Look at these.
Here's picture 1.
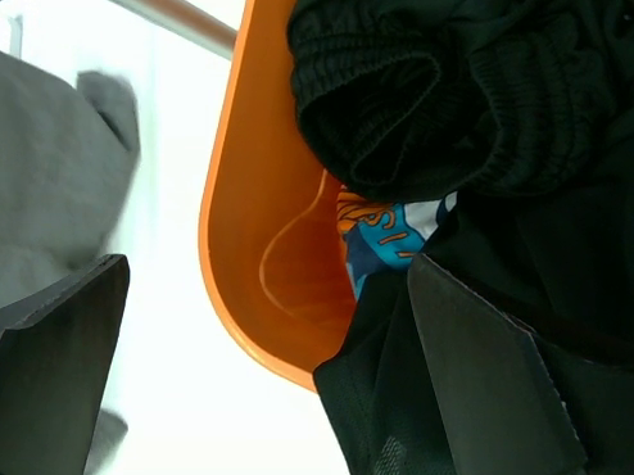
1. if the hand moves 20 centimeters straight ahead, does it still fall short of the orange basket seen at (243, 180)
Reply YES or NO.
NO
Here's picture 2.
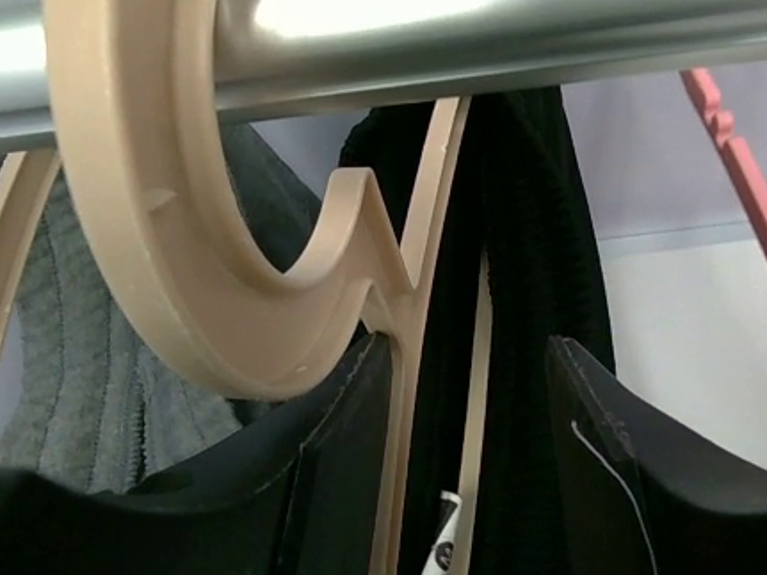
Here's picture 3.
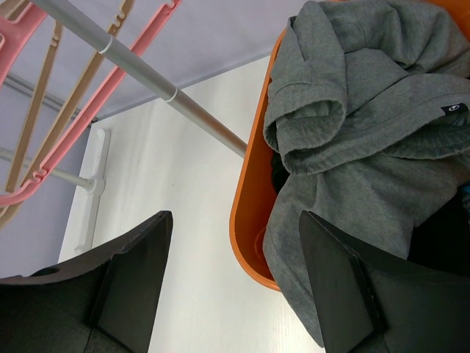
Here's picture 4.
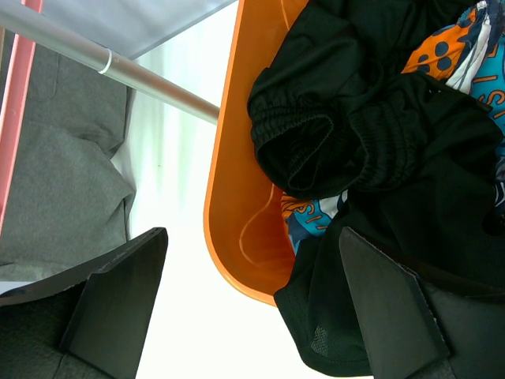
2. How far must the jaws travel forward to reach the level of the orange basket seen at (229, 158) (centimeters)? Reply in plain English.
Depth-wise, along the approach, the orange basket seen at (229, 158) lies in front of the fingers by 15.4 centimeters.
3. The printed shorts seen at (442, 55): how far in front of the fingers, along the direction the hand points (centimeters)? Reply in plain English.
The along-axis distance from the fingertips to the printed shorts seen at (442, 55) works out to 19.1 centimeters.
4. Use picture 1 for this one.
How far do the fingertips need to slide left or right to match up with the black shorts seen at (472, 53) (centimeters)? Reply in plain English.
The side offset from the fingertips to the black shorts seen at (472, 53) works out to 10.5 centimeters right.
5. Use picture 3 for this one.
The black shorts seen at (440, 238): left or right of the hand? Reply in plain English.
The lateral correction needed for the black shorts seen at (440, 238) is to the right.
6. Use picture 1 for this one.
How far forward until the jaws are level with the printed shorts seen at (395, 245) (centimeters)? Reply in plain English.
The forward distance from the fingertips along the gripper's pointing direction to the printed shorts seen at (395, 245) is 8.6 centimeters.
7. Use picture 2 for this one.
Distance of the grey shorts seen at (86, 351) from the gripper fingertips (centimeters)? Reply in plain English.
The gap from the gripper tips to the grey shorts seen at (86, 351) is around 19.6 centimeters.
